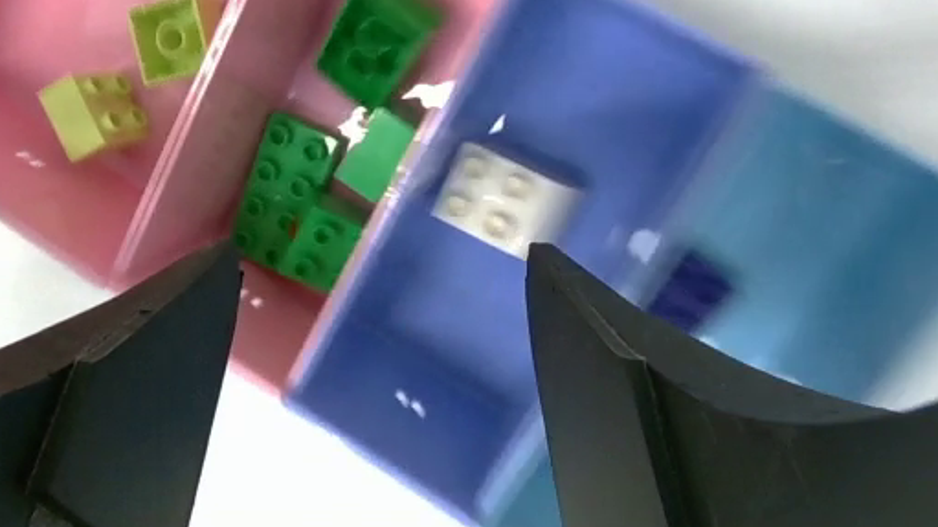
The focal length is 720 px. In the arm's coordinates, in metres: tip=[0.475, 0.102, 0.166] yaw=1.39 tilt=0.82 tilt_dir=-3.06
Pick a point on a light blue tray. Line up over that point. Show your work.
Light blue tray: at (832, 210)
Spot straight below the gripper: (481, 191)
Gap right in the picture ≈ 0.123 m
Gap up in the picture ≈ -0.005 m
Picture right, in the arm's axes = (cos(yaw), sin(yaw)) = (cos(1.39), sin(1.39)) = (0.180, 0.984)
Picture up, in the arm's axes = (-sin(yaw), cos(yaw)) = (-0.984, 0.180)
Move = gap right × picture right + gap up × picture up = 0.123 × (0.180, 0.984) + (-0.005) × (-0.984, 0.180) = (0.027, 0.120) m
Target = tip + move = (0.475, 0.102) + (0.027, 0.120) = (0.502, 0.222) m
Distance to move = √(0.027² + 0.120²) = 0.123 m
Already lined up (within 0.02 m)? 0.123 ≥ 0.02, so no
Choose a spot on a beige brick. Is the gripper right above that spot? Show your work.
Beige brick: at (505, 193)
Spot straight below the gripper: (481, 191)
Gap right in the picture ≈ 0.008 m
Gap up in the picture ≈ -0.001 m
Picture right, in the arm's axes = (cos(yaw), sin(yaw)) = (cos(1.39), sin(1.39)) = (0.180, 0.984)
Picture up, in the arm's axes = (-sin(yaw), cos(yaw)) = (-0.984, 0.180)
Move = gap right × picture right + gap up × picture up = 0.008 × (0.180, 0.984) + (-0.001) × (-0.984, 0.180) = (0.002, 0.008) m
Target = tip + move = (0.475, 0.102) + (0.002, 0.008) = (0.477, 0.110) m
Distance to move = √(0.002² + 0.008²) = 0.008 m
Lined up (within 0.02 m)? 0.008 < 0.02, so yes
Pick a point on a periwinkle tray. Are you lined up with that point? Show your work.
Periwinkle tray: at (410, 414)
Spot straight below the gripper: (481, 191)
Gap right in the picture ≈ -0.023 m
Gap up in the picture ≈ -0.080 m
Picture right, in the arm's axes = (cos(yaw), sin(yaw)) = (cos(1.39), sin(1.39)) = (0.180, 0.984)
Picture up, in the arm's axes = (-sin(yaw), cos(yaw)) = (-0.984, 0.180)
Move = gap right × picture right + gap up × picture up = -0.023 × (0.180, 0.984) + (-0.080) × (-0.984, 0.180) = (0.075, -0.037) m
Target = tip + move = (0.475, 0.102) + (0.075, -0.037) = (0.550, 0.065) m
Distance to move = √(0.075² + (-0.037)²) = 0.084 m
Lined up (within 0.02 m)? 0.084 ≥ 0.02, so no
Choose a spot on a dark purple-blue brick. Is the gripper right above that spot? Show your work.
Dark purple-blue brick: at (698, 285)
Spot straight below the gripper: (481, 191)
Gap right in the picture ≈ 0.078 m
Gap up in the picture ≈ -0.033 m
Picture right, in the arm's axes = (cos(yaw), sin(yaw)) = (cos(1.39), sin(1.39)) = (0.180, 0.984)
Picture up, in the arm's axes = (-sin(yaw), cos(yaw)) = (-0.984, 0.180)
Move = gap right × picture right + gap up × picture up = 0.078 × (0.180, 0.984) + (-0.033) × (-0.984, 0.180) = (0.047, 0.071) m
Target = tip + move = (0.475, 0.102) + (0.047, 0.071) = (0.522, 0.173) m
Distance to move = √(0.047² + 0.071²) = 0.085 m
Lined up (within 0.02 m)? 0.085 ≥ 0.02, so no
